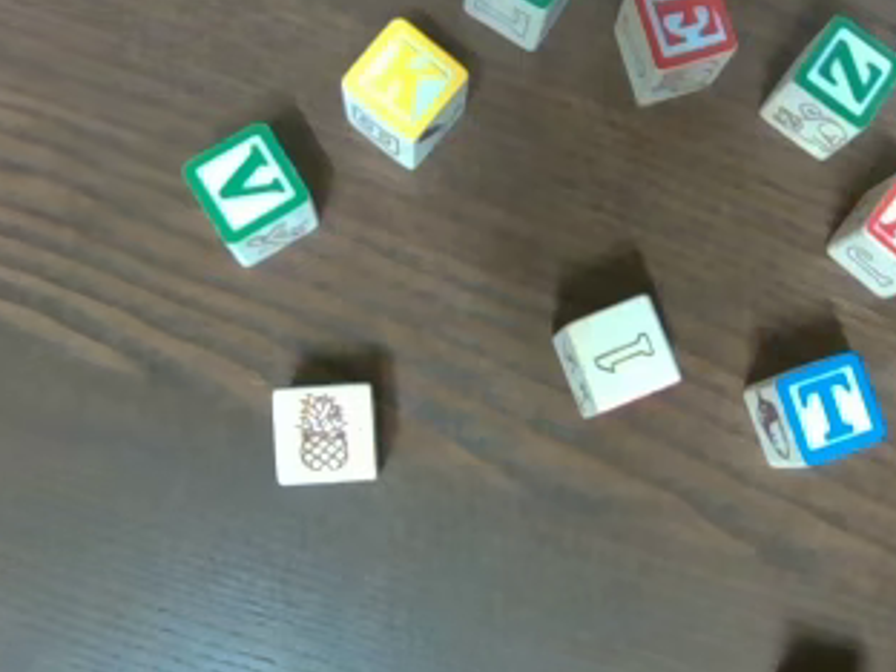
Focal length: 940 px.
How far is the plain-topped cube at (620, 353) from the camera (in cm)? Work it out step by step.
Actual size: about 3.4 cm
Opposite edges: (565, 375), (665, 337)
Size in the image = sqrt((665 - 565)^2 + (375 - 337)^2) = 107 px
Distance from the camera = focal length * actual size / size in the image = 940 * 3.4 / 107 = 29.9 cm
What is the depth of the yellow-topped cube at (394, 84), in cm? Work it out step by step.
Actual size: about 3.4 cm
Opposite edges: (363, 58), (447, 128)
Size in the image = sqrt((447 - 363)^2 + (128 - 58)^2) = 109 px
Distance from the camera = focal length * actual size / size in the image = 940 * 3.4 / 109 = 29.3 cm
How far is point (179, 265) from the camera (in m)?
0.318
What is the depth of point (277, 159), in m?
0.292
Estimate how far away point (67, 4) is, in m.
0.320
